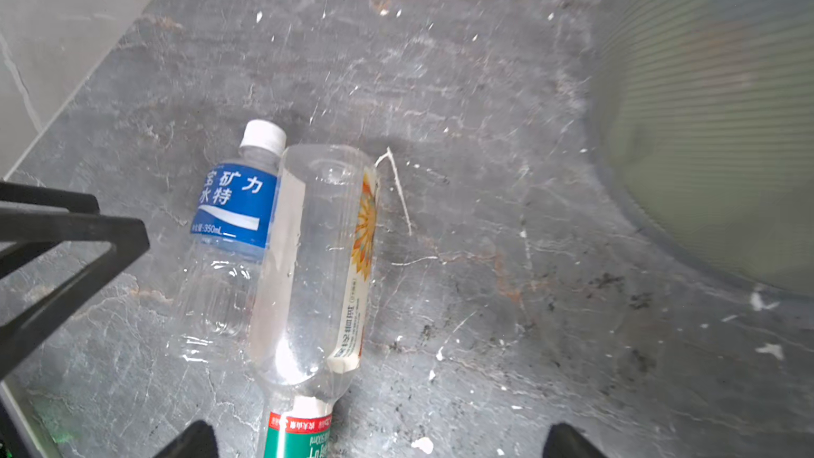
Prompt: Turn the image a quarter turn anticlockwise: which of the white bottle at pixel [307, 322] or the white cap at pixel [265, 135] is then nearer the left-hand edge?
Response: the white cap

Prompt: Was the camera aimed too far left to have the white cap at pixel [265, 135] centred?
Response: no

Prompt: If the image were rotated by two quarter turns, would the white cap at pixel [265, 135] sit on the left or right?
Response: right

